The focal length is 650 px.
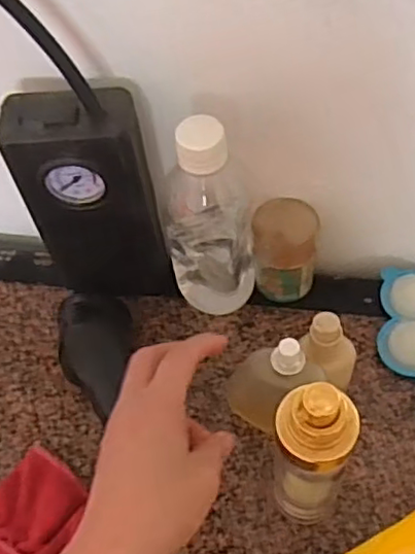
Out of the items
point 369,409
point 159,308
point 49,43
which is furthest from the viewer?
point 159,308

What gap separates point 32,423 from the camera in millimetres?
488

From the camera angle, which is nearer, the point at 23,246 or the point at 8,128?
the point at 8,128

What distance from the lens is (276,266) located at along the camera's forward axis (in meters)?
0.49

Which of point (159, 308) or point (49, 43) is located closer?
point (49, 43)

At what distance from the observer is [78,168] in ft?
1.39

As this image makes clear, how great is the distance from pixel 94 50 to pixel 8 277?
0.22 meters

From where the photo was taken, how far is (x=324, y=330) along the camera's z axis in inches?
15.55

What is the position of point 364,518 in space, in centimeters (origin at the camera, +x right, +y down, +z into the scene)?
(10.7, 16.4, 42.7)

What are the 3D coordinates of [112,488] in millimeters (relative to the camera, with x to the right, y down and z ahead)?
(-48, 108, 327)

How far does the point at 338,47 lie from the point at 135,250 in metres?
0.20

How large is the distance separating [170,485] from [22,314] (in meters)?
0.26

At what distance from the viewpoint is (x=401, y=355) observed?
482 millimetres

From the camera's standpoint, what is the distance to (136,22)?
400mm

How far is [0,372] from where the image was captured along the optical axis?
51.3cm

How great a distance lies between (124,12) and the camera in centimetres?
39.5

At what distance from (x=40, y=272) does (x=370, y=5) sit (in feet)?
1.10

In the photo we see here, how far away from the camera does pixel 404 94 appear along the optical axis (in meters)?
0.41

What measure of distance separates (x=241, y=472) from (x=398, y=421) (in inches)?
4.74

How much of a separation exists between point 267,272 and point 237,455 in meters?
0.14

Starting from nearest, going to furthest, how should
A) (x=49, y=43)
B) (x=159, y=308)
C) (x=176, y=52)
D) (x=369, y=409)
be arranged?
1. (x=49, y=43)
2. (x=176, y=52)
3. (x=369, y=409)
4. (x=159, y=308)

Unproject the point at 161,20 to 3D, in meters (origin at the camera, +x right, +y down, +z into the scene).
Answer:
(-0.027, -0.152, 0.396)

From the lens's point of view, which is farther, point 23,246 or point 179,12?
point 23,246
